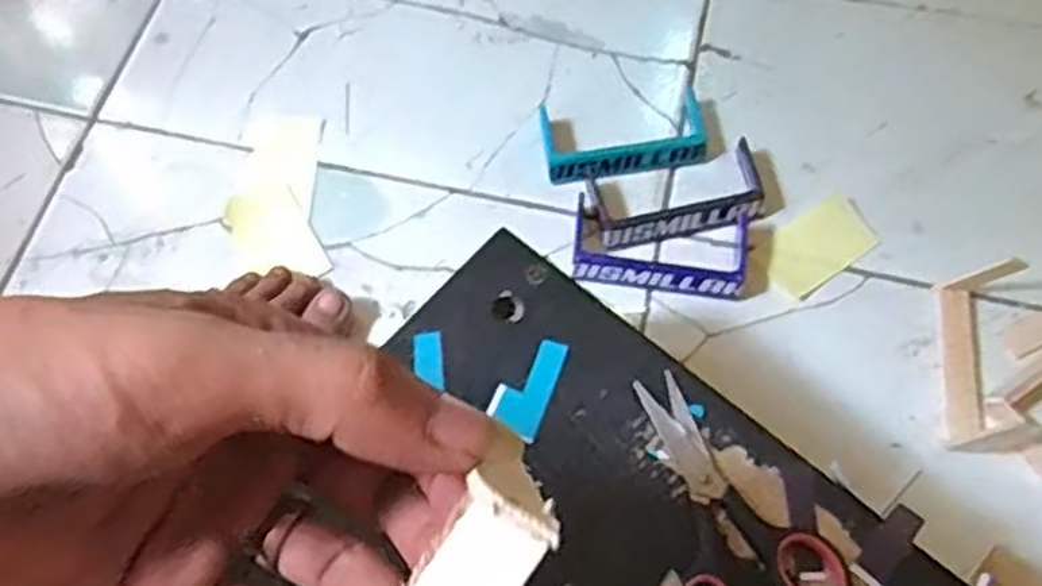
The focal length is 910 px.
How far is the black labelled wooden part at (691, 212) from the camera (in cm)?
58.9
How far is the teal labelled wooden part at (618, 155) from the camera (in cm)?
61.1
